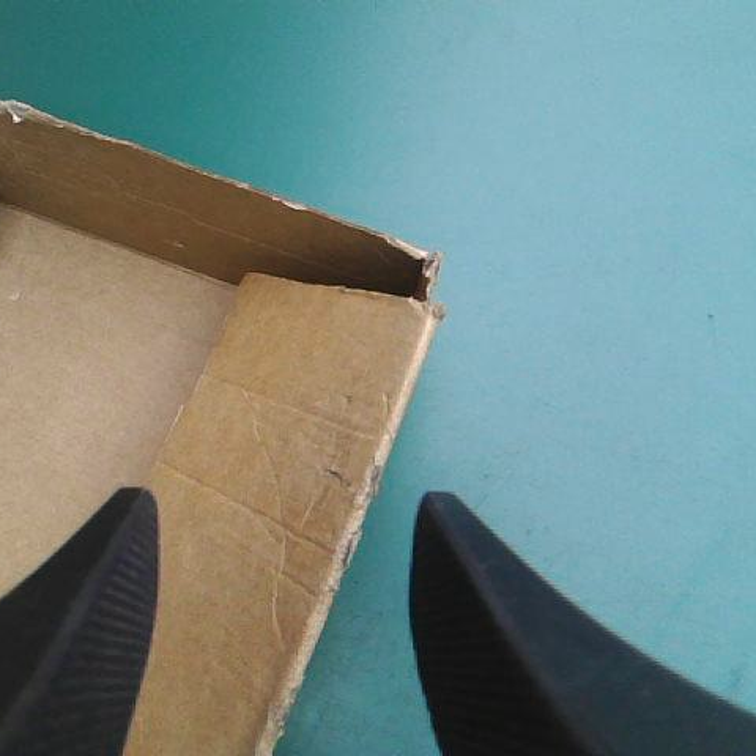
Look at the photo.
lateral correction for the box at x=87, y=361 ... left
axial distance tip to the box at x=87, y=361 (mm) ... 215
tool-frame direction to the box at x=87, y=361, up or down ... down
